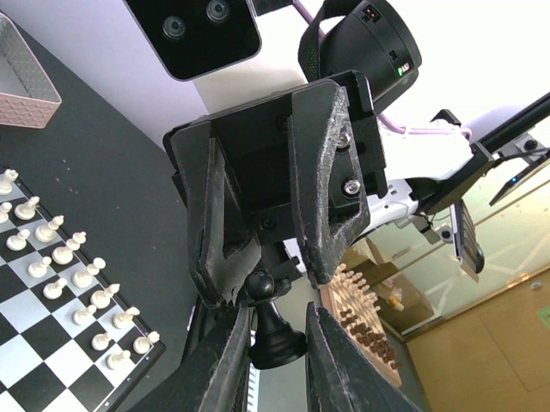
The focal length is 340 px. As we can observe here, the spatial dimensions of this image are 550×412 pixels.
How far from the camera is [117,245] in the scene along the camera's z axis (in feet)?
1.475

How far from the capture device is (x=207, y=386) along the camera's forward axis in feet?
0.184

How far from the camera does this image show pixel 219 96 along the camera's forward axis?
172 mm

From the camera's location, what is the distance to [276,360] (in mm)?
82

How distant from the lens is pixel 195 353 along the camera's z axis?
0.064 meters

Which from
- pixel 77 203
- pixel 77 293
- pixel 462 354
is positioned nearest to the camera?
pixel 77 293

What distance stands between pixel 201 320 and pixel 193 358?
45.3 cm

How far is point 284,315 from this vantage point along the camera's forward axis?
66.9cm

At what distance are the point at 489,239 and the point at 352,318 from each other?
300.2 centimetres

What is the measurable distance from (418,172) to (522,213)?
3.414 metres

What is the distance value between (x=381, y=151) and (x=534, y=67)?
0.760 metres

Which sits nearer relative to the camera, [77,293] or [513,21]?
[77,293]

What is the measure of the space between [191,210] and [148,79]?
2.176 feet

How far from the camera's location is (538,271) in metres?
3.403

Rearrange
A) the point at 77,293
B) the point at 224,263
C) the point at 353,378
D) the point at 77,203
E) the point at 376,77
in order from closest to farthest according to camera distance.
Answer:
the point at 353,378
the point at 224,263
the point at 376,77
the point at 77,293
the point at 77,203

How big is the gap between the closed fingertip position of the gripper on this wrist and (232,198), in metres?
0.065

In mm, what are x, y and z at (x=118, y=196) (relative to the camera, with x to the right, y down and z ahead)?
(-241, -19, 511)

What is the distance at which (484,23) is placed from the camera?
644mm

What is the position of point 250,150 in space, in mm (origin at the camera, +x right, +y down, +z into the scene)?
(-12, -26, 151)

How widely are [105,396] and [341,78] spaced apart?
343 mm

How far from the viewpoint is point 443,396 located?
3271mm

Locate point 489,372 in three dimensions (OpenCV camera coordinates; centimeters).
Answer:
(200.9, 155.5, 314.0)

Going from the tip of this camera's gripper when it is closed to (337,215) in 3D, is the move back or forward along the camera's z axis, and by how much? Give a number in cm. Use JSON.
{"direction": "forward", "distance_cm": 4.6}

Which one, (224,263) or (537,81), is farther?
(537,81)

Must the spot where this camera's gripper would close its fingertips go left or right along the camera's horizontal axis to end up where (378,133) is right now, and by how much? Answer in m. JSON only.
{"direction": "right", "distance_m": 0.049}

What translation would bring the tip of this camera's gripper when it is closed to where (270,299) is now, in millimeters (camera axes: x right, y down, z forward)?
(-2, -8, -2)

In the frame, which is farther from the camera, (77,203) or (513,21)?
(513,21)
